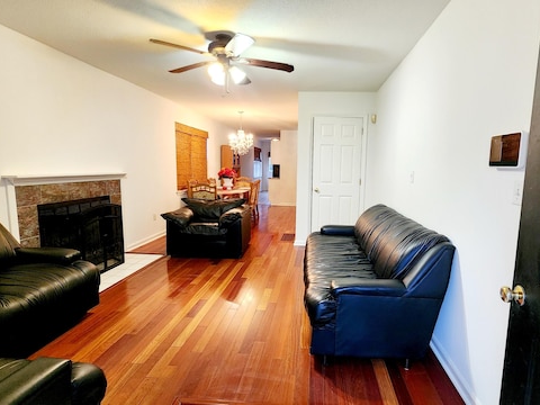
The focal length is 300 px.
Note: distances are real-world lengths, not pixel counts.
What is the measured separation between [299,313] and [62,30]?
10.8ft

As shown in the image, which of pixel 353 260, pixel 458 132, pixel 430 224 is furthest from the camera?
pixel 353 260

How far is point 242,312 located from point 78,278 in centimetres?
134

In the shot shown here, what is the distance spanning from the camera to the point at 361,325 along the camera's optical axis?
6.11ft

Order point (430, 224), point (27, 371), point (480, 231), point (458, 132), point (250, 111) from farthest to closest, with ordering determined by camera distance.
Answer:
point (250, 111) → point (430, 224) → point (458, 132) → point (480, 231) → point (27, 371)

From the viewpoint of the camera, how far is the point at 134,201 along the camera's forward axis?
4.88m

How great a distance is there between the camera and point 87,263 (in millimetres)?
2750

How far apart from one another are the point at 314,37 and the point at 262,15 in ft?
1.86

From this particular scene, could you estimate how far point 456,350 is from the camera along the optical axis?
5.81 feet

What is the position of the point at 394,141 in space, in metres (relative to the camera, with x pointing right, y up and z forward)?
(1.47, 0.72, 3.44)

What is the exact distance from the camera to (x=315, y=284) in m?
2.18

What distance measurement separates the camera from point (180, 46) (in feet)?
8.41

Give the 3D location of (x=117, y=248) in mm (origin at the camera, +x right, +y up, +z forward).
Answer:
(-1947, -588, 4127)

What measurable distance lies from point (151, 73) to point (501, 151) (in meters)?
4.04

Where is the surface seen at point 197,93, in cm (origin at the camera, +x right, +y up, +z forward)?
(-115, 176, 505)

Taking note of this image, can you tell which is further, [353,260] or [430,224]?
[353,260]

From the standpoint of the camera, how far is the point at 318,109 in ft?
15.4

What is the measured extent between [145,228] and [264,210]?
416cm

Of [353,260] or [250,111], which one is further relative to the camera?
[250,111]

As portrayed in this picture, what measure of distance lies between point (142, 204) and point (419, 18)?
4497 millimetres

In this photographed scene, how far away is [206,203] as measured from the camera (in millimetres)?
4738

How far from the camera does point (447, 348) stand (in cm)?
190

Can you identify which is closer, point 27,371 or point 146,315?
point 27,371
